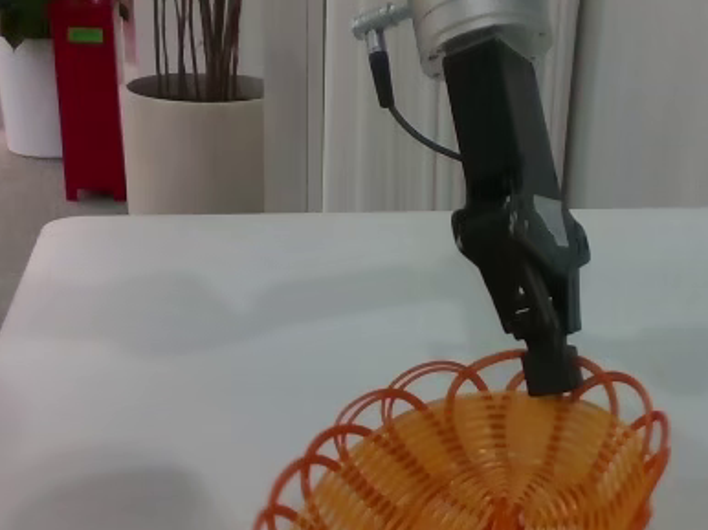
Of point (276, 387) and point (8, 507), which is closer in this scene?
point (8, 507)

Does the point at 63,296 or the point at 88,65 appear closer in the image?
the point at 63,296

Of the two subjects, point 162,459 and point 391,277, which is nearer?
point 162,459

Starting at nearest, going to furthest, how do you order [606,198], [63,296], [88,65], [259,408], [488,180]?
[488,180], [259,408], [63,296], [606,198], [88,65]

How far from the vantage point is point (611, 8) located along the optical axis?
5.145 feet

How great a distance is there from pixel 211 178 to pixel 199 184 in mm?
30

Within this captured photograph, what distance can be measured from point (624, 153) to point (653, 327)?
0.882 metres

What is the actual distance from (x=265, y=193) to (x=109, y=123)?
104.3 centimetres

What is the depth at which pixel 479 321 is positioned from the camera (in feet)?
2.286

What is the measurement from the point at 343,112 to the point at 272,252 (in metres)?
1.010

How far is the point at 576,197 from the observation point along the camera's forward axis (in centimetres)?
173.7

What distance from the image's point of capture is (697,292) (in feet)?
2.466

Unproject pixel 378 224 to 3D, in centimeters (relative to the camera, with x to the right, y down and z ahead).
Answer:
(2.0, -3.2, 88.7)

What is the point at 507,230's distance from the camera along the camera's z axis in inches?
17.27

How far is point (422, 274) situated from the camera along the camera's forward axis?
2.546 ft

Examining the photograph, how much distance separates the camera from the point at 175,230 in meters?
0.863

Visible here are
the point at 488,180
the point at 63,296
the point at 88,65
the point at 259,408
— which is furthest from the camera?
the point at 88,65

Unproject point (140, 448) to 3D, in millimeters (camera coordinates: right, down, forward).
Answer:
(-103, 89, 540)

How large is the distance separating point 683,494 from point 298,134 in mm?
1942

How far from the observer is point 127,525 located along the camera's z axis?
0.477m

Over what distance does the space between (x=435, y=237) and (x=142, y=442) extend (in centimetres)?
37.0

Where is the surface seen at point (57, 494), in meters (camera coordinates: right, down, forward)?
(-0.132, 0.103, 0.501)

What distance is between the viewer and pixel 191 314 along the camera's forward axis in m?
0.701
